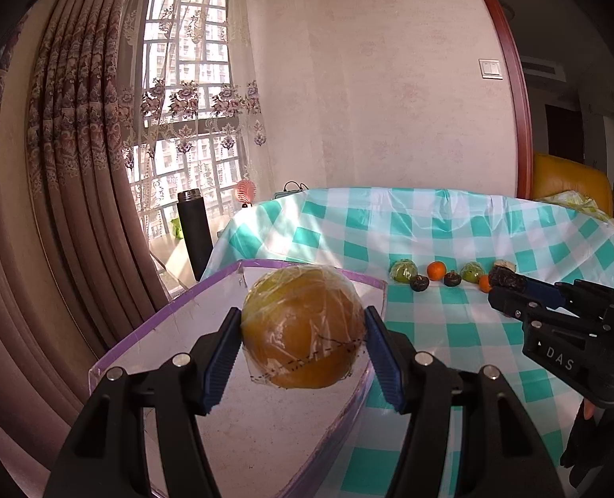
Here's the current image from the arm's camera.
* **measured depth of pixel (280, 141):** 111 cm
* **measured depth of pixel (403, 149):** 96 cm
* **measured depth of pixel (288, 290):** 10 cm
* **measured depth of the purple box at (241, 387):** 29 cm
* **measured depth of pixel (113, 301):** 59 cm
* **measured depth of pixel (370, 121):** 100 cm
